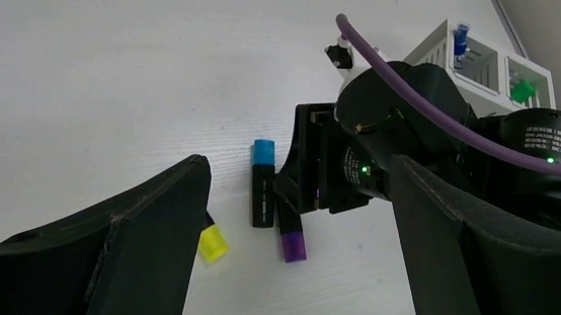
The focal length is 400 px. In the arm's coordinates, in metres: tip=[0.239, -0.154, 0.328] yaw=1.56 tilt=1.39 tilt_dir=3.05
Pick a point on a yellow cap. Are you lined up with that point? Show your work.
Yellow cap: pixel (213, 245)
Going straight down, the gripper lands at: (194, 268)
Error right in the picture ≈ 0.015 m
Error up in the picture ≈ 0.022 m
Picture right, in the arm's axes = (cos(yaw), sin(yaw)) = (cos(1.56), sin(1.56)) = (0.011, 1.000)
Picture up, in the arm's axes = (-sin(yaw), cos(yaw)) = (-1.000, 0.011)
Move = error right × picture right + error up × picture up = 0.015 × (0.011, 1.000) + 0.022 × (-1.000, 0.011) = (-0.022, 0.015) m
Target = tip + move = (0.239, -0.154) + (-0.022, 0.015) = (0.217, -0.139) m
Distance to move = √((-0.022)² + 0.015²) = 0.027 m
Lined up (within 0.02 m)? 0.027 ≥ 0.02, so no
